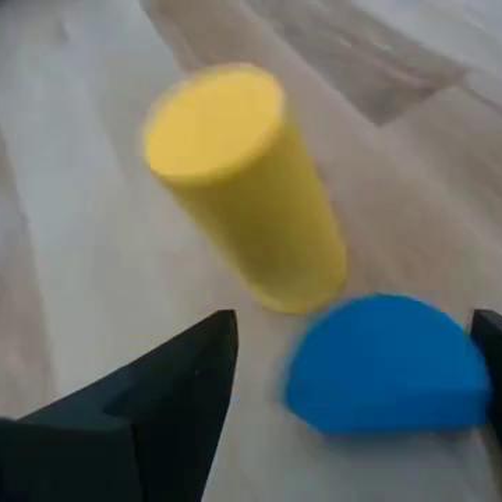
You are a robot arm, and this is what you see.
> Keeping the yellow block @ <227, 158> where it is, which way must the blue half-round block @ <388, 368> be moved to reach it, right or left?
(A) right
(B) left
B
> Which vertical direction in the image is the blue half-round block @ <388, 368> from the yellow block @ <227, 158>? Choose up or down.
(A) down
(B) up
A
